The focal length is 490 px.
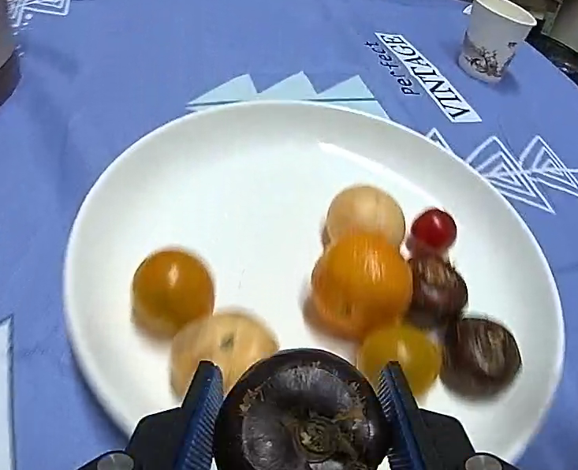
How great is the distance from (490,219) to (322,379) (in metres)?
0.223

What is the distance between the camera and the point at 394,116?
0.394 m

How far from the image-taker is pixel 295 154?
314mm

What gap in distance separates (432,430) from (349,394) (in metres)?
0.021

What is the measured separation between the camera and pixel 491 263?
27.7cm

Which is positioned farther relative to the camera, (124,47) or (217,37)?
(217,37)

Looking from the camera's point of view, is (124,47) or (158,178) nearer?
(158,178)

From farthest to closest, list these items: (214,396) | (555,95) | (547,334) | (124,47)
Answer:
1. (555,95)
2. (124,47)
3. (547,334)
4. (214,396)

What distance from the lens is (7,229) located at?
0.257m

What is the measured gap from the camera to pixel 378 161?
12.62 inches

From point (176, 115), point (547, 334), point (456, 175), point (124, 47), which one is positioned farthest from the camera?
point (124, 47)

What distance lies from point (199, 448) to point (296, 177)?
231 millimetres

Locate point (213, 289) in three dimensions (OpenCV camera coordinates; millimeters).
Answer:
(-34, 24, 213)

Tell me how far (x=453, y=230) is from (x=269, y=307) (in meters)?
0.114

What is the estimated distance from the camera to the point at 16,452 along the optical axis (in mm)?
176

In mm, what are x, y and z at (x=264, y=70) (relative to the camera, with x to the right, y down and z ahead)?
(-22, -145, 412)

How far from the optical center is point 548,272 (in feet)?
0.821

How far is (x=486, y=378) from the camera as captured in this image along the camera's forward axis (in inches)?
8.19

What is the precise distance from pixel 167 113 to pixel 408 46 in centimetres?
29.0

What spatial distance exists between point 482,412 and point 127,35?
42.8 cm

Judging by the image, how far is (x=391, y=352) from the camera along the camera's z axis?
195 millimetres

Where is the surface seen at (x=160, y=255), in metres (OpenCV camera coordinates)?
(-0.056, 0.009, 0.207)

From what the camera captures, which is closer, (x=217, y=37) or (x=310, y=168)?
(x=310, y=168)
